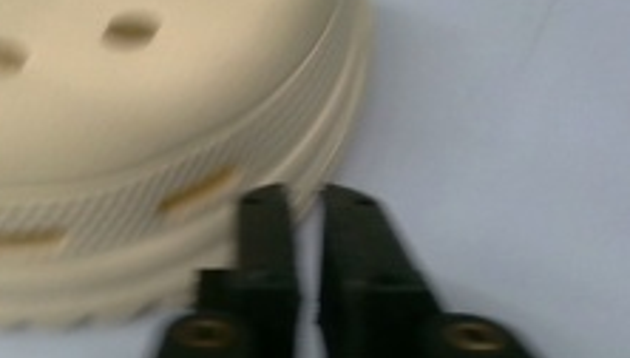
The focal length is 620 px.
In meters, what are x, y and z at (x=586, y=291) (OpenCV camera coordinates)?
(0.066, 0.028, 0.160)

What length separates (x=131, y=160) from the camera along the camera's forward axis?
115 mm

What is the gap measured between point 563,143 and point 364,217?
109 mm

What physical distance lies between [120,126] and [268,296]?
0.178 feet

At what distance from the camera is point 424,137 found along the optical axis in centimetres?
18.1

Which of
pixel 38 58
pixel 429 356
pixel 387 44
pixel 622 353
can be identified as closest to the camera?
pixel 429 356

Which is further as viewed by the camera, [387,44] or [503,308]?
[387,44]

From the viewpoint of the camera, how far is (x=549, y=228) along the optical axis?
6.65 inches

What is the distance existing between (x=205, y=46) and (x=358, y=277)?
61 mm

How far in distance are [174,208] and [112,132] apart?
0.019 metres

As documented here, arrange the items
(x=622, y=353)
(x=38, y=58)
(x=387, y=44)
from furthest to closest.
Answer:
(x=387, y=44) > (x=622, y=353) > (x=38, y=58)

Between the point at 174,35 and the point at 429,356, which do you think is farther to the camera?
the point at 174,35

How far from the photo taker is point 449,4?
0.676ft

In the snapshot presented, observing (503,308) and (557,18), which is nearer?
(503,308)

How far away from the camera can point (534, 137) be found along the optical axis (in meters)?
0.182

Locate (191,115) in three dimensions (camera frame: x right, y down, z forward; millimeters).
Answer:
(-24, -12, 116)

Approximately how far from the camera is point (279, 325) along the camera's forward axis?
7.5cm

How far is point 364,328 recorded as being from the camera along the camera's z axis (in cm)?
7.4

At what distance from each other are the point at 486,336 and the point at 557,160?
12.0 centimetres

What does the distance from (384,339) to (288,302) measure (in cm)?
1.2

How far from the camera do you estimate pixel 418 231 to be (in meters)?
0.167

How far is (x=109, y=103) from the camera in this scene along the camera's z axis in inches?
4.38

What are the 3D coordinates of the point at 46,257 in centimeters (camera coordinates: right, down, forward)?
(-4.7, 1.4, 10.4)
